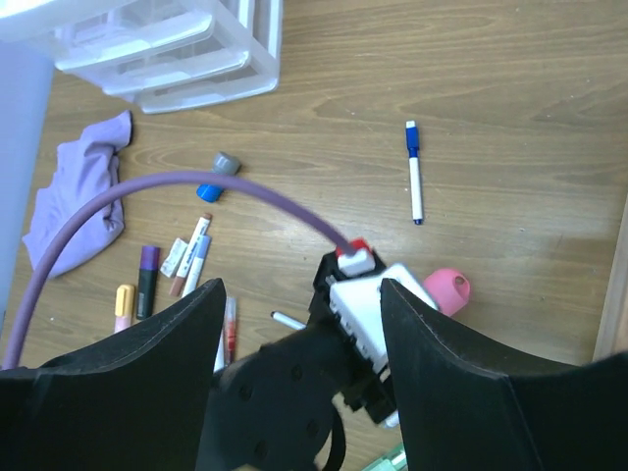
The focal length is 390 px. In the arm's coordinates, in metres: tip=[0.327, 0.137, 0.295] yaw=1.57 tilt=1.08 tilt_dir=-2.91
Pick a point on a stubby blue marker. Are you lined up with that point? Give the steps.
Stubby blue marker: at (410, 125)
Going straight down, the gripper lands at: (367, 291)
Error right in the image ≈ 0.003 m
Error up in the image ≈ 0.180 m
Image right, in the arm's axes = (cos(yaw), sin(yaw)) = (cos(1.57), sin(1.57)) = (0.001, 1.000)
Image up, in the arm's axes = (-sin(yaw), cos(yaw)) = (-1.000, 0.001)
Move = error right × image right + error up × image up = 0.003 × (0.001, 1.000) + 0.180 × (-1.000, 0.001) = (-0.180, 0.003) m
Goal = tip + move = (0.327, 0.137) + (-0.180, 0.003) = (0.147, 0.140) m
Distance to move = √((-0.180)² + 0.003²) = 0.180 m
Lined up (within 0.02 m)? 0.180 ≥ 0.02, so no
